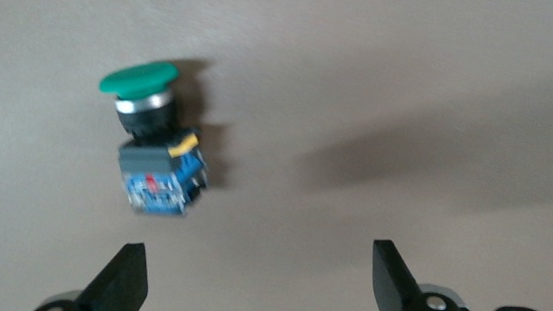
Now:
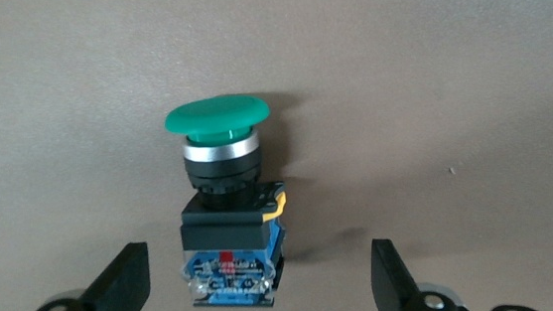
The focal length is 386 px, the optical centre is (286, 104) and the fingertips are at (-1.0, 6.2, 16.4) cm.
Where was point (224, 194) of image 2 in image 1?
[144, 136]
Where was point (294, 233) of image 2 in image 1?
[212, 166]
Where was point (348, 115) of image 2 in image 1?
[242, 76]
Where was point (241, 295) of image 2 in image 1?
[163, 208]
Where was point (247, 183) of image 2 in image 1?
[160, 128]
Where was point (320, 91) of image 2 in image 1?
[222, 58]
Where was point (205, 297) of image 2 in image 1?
[141, 208]
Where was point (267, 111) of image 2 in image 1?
[175, 74]
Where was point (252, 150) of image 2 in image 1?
[166, 104]
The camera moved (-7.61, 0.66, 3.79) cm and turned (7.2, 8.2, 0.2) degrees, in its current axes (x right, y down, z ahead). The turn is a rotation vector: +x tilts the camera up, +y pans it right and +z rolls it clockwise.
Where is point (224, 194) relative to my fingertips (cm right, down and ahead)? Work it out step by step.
In image 1: (144, 136)
Lens distortion: small
Corrected for the turn = (144, 136) rotated by (-7.2, -8.2, -0.2) degrees = (74, 190)
Parallax in x = 74 - 224 = -150 px
Pixels from centre = 74 - 286 = -212 px
Depth = (focal length × move right - pixels from centre × move ahead) / parallax = (386 × (-7.61) - (-212) × 3.79) / (-150) = (-2937.46 - (-803.48)) / (-150) = -2133.98 / (-150) = 14.2 cm
Right of the camera = (x - centre x) × depth / focal length = (224 - 286) × 14.2 / 386 = -2.3 cm
Down from the camera = (y - centre y) × depth / focal length = (194 - 104) × 14.2 / 386 = 3.3 cm
Offset = (right, down, depth) - fingertips = (-2.3, 3.3, 14.2) - (-1.0, 6.2, 16.4) = (-1.3, -2.9, -2.2) cm
Between the fingers? no
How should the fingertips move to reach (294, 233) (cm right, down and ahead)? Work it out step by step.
In image 1: (212, 166)
Lens distortion: small
Corrected for the turn = (212, 166) rotated by (-7.2, -8.2, -0.2) degrees = (150, 221)
Parallax in x = 150 - 294 = -144 px
Pixels from centre = 150 - 286 = -136 px
Depth = (focal length × move right - pixels from centre × move ahead) / parallax = (386 × (-7.61) - (-136) × 3.79) / (-144) = (-2937.46 - (-515.44)) / (-144) = -2422.02 / (-144) = 16.8 cm
Right of the camera = (x - centre x) × depth / focal length = (294 - 286) × 16.8 / 386 = 0.3 cm
Down from the camera = (y - centre y) × depth / focal length = (233 - 104) × 16.8 / 386 = 5.6 cm
Offset = (right, down, depth) - fingertips = (0.3, 5.6, 16.8) - (-1.0, 6.2, 16.4) = (1.3, -0.6, 0.4) cm
Between the fingers? yes
